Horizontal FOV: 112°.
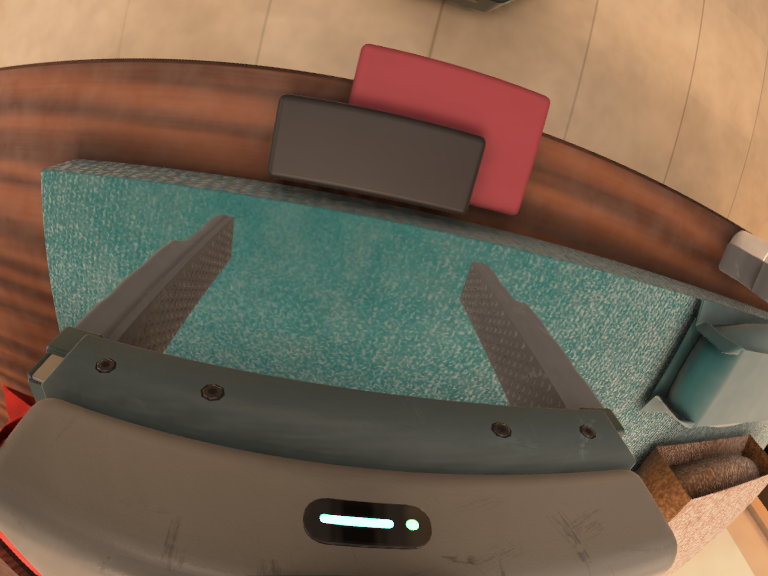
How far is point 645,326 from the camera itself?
0.473m

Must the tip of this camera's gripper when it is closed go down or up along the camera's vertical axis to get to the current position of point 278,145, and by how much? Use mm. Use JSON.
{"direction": "up", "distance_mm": 128}

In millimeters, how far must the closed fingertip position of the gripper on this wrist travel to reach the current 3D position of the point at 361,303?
223

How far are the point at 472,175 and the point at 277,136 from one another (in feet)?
0.674

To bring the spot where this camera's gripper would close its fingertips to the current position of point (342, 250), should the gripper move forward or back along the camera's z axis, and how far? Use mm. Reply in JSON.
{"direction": "forward", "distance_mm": 193}

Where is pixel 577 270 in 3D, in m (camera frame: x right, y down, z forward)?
(0.229, -0.021, 0.427)

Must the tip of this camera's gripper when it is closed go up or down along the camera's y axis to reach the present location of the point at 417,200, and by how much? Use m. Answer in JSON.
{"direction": "up", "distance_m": 0.076}

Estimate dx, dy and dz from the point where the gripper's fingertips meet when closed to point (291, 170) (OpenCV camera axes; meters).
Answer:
(-0.077, -0.105, 0.175)

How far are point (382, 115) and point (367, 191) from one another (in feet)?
0.264

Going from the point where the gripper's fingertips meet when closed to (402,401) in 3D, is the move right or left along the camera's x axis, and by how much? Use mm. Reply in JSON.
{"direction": "right", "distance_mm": 21}

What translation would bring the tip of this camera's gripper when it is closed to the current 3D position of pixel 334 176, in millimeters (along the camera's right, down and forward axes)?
(-33, -98, 181)

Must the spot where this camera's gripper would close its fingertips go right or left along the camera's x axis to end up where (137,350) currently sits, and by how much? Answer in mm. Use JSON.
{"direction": "left", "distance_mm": 35}

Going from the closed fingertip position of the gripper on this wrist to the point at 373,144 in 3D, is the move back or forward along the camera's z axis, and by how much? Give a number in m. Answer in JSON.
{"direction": "forward", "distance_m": 0.170}

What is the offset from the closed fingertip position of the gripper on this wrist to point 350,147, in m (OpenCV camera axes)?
(-0.016, -0.125, 0.169)

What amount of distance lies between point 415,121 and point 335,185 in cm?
10.5

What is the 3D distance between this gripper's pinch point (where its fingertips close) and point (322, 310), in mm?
231

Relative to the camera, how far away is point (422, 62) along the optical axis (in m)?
0.361

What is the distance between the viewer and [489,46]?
2.974 ft

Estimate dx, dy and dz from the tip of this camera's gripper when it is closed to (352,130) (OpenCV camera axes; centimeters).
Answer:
(-1.4, -14.1, 16.2)

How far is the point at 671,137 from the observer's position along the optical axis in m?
1.023
